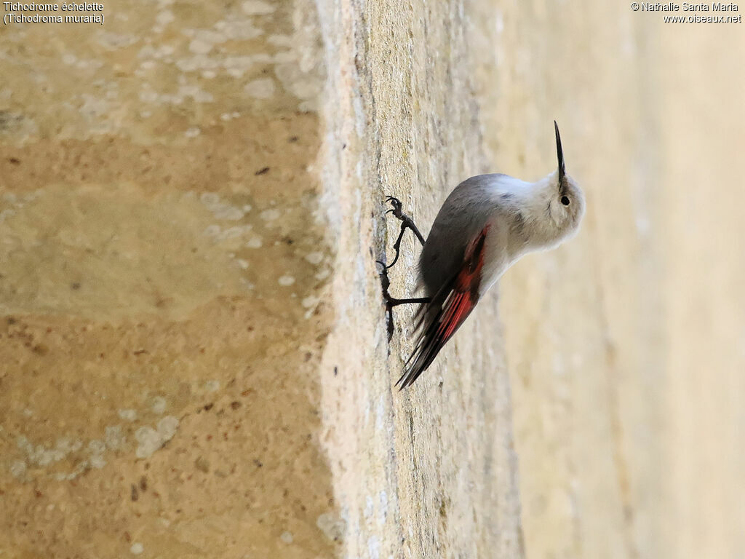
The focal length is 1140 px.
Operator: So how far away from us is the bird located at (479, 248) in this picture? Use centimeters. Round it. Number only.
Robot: 48
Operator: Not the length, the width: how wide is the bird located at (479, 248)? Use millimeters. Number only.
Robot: 59
